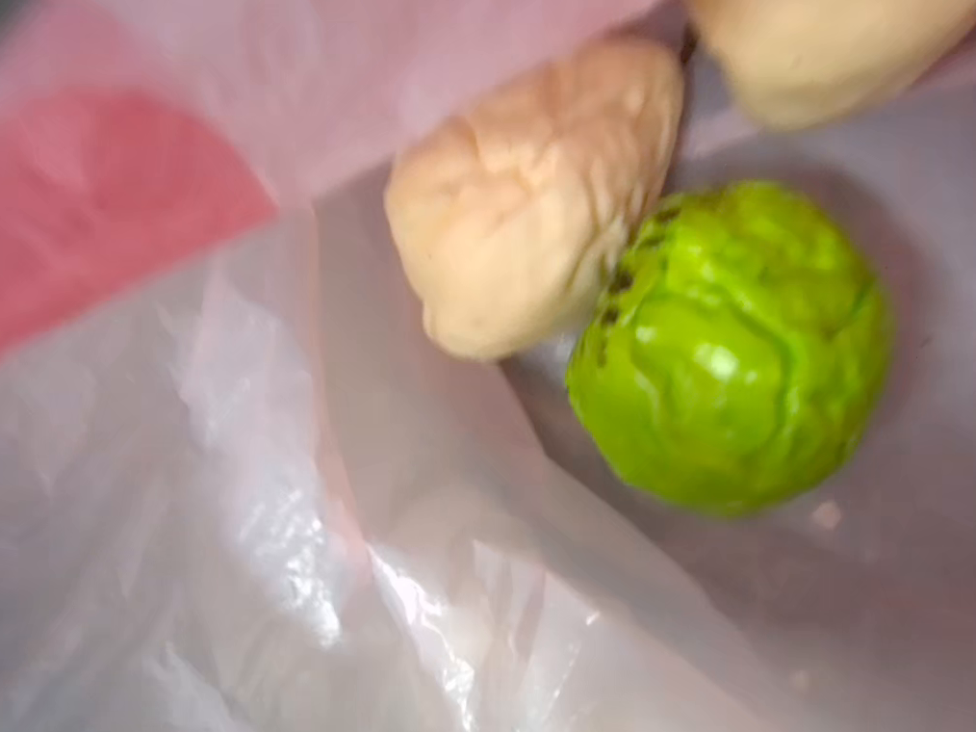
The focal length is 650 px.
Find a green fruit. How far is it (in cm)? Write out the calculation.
Position in the image: (731, 354)
Edge pixels: (609, 285), (868, 417)
Apparent size = sqrt((868 - 609)^2 + (417 - 285)^2) = 291 px
Actual size ≈ 5.9 cm
Depth = focal length * actual size / apparent size = 650 * 5.9 / 291 = 13.2 cm
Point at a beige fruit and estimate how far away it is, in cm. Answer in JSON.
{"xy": [526, 191], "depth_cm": 14.3}
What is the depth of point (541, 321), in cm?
15.5
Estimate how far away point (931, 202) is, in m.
0.170
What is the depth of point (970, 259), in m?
0.167
